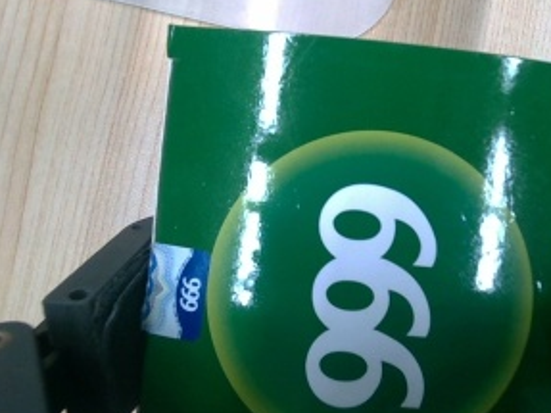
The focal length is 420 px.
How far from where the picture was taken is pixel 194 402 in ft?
0.246

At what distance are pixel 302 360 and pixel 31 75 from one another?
0.145 m

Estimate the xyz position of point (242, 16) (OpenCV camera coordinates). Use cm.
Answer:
(-1.2, -6.9, 15.2)

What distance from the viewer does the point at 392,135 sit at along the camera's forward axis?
7.0 centimetres

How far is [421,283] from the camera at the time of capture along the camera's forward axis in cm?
7.0

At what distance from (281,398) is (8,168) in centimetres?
13.6

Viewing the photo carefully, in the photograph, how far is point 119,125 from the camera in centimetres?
15.3

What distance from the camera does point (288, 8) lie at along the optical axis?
15.2 cm

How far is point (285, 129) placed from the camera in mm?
72

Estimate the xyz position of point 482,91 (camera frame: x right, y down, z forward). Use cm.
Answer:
(3.6, -2.0, 6.9)

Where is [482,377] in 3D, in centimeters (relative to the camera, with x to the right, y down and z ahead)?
(3.6, 2.9, 6.9)

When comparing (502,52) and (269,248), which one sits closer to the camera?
(269,248)

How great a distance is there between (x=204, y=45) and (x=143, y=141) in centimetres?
8.6

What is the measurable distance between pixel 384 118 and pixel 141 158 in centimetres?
10.5

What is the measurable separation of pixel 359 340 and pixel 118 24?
0.463ft

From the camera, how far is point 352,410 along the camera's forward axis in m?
0.071

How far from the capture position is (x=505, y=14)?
0.146m

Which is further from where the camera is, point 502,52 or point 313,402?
point 502,52

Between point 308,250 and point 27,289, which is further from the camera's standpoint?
point 27,289

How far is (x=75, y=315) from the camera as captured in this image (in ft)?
0.214
